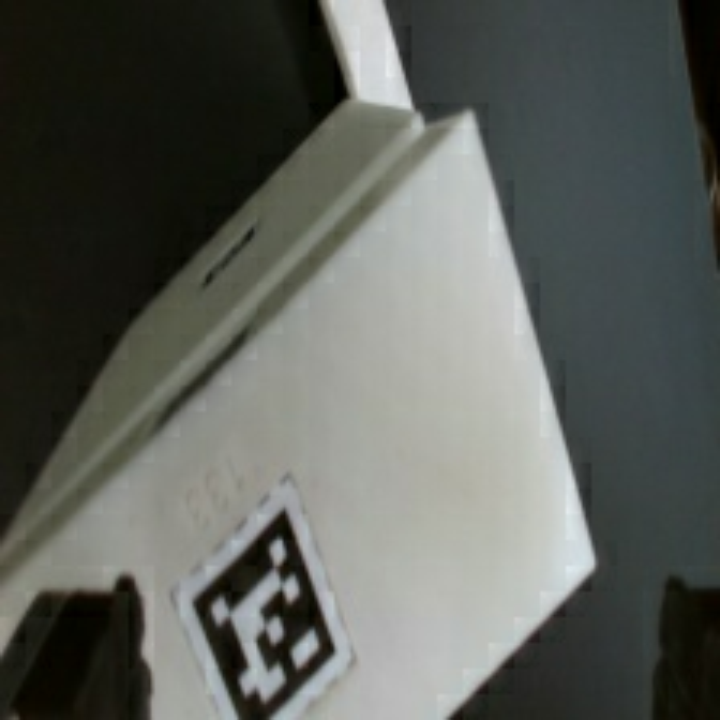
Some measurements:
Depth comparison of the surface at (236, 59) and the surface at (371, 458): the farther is the surface at (236, 59).
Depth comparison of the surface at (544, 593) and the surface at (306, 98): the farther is the surface at (306, 98).
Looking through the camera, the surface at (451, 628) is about 102mm away.
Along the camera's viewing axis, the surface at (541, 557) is 102mm out.
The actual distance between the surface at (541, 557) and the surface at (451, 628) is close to 20mm.
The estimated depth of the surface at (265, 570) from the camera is 95mm.
